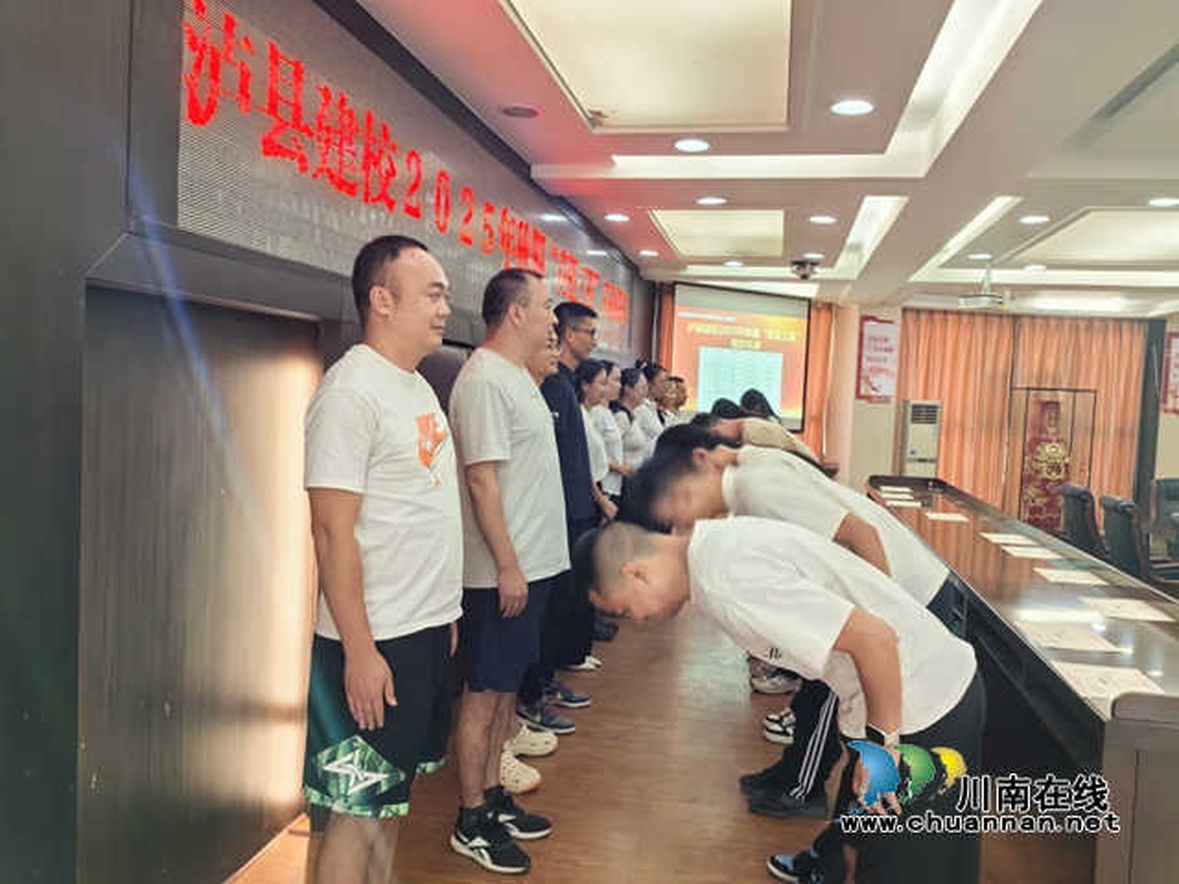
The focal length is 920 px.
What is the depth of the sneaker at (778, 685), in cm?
447.6
